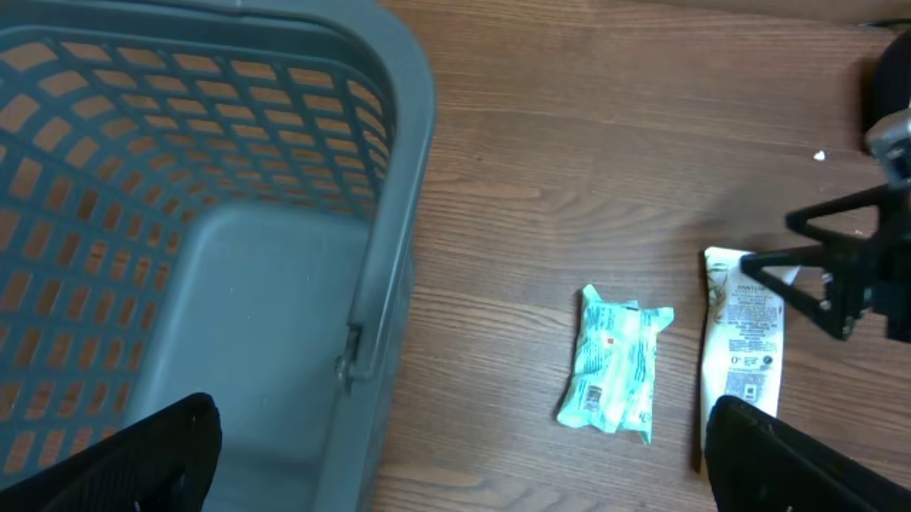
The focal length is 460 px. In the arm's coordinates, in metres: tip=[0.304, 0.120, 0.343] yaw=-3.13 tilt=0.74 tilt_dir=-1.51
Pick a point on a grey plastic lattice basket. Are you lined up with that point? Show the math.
Grey plastic lattice basket: pixel (217, 125)
Spot straight below the gripper: (471, 397)
Offset right in the picture ≈ -0.180 m
Offset up in the picture ≈ 0.186 m
Picture right, in the arm's axes = (cos(yaw), sin(yaw)) = (cos(-3.13), sin(-3.13)) = (-1.000, -0.012)
Picture up, in the arm's axes = (-sin(yaw), cos(yaw)) = (0.012, -1.000)
Move = offset right · picture right + offset up · picture up = -0.180 · (-1.000, -0.012) + 0.186 · (0.012, -1.000) = (0.182, -0.184) m
New position = tip + move = (0.304, 0.120) + (0.182, -0.184) = (0.486, -0.064) m
Distance to move = √(0.182² + (-0.184)²) = 0.259 m
Lined up (within 0.02 m)? 0.259 ≥ 0.02, so no
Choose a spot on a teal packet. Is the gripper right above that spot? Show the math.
Teal packet: pixel (608, 398)
Spot straight below the gripper: (471, 397)
Offset right in the picture ≈ 0.118 m
Offset up in the picture ≈ 0.000 m
Picture right, in the arm's axes = (cos(yaw), sin(yaw)) = (cos(-3.13), sin(-3.13)) = (-1.000, -0.012)
Picture up, in the arm's axes = (-sin(yaw), cos(yaw)) = (0.012, -1.000)
Move = offset right · picture right + offset up · picture up = 0.118 · (-1.000, -0.012) + 0.000 · (0.012, -1.000) = (-0.118, -0.001) m
New position = tip + move = (0.304, 0.120) + (-0.118, -0.001) = (0.186, 0.119) m
Distance to move = √((-0.118)² + (-0.001)²) = 0.118 m
Lined up (within 0.02 m)? 0.118 ≥ 0.02, so no
